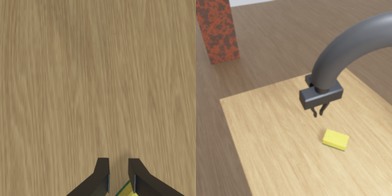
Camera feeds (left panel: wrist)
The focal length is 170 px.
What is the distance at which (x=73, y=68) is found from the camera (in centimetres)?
22.0

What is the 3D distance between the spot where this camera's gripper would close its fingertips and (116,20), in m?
0.19

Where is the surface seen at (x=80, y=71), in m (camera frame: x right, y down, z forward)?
(-0.022, -0.034, 0.220)

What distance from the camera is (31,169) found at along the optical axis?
7.90 inches

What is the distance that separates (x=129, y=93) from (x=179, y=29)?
117mm

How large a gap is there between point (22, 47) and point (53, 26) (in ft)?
0.16

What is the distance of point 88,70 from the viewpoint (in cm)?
22.1

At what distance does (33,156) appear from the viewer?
203 mm

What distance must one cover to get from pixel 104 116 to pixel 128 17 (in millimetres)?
140

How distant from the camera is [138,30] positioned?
23.1cm

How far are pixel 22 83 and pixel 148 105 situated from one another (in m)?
0.16

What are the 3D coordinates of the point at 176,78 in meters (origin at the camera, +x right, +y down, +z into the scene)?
(0.105, -0.026, 0.224)

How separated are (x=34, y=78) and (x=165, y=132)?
0.583ft

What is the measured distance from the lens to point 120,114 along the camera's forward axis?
21.4 cm

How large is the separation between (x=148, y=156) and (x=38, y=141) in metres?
0.13

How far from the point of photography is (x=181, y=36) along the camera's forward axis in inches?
9.17

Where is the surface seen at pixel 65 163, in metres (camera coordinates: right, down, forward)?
(-0.038, 0.077, 0.203)

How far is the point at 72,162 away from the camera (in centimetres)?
20.4

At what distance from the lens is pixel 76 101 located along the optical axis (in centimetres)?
21.4
